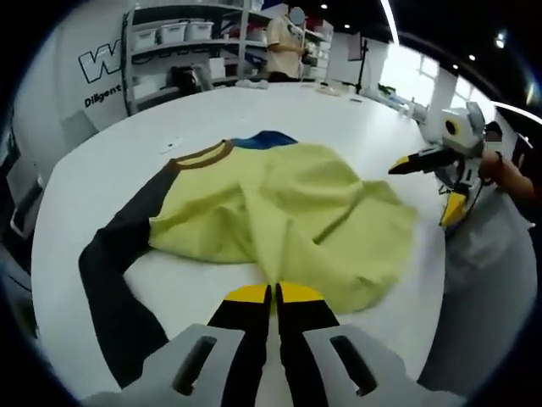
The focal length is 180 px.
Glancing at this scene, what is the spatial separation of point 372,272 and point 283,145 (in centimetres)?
26.9

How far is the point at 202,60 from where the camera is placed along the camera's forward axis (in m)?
1.91

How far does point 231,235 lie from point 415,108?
5.77m

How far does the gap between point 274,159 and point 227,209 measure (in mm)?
149

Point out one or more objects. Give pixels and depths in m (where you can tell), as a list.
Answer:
- yellow-green knit shirt (287, 225)
- brown collar band (203, 155)
- long charcoal fabric sleeve (115, 281)
- round white table (356, 127): 0.552 m

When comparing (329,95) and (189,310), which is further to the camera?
(329,95)

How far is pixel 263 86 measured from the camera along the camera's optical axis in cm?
92.4

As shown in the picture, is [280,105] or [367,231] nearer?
[367,231]

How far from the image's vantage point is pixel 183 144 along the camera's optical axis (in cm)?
35.4

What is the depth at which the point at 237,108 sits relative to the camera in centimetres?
56.3

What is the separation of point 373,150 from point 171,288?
1.712 feet

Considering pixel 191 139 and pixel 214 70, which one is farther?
pixel 214 70

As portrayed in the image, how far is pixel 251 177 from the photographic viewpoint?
0.900 feet

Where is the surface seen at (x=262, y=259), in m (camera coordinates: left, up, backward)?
(0.010, -0.042, -0.130)

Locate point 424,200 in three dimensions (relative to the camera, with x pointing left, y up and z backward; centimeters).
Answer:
(-32.8, 0.6, -29.2)

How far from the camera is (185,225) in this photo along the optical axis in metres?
0.20

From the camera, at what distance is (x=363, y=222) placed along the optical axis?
0.23 meters

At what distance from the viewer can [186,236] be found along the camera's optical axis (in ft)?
0.60
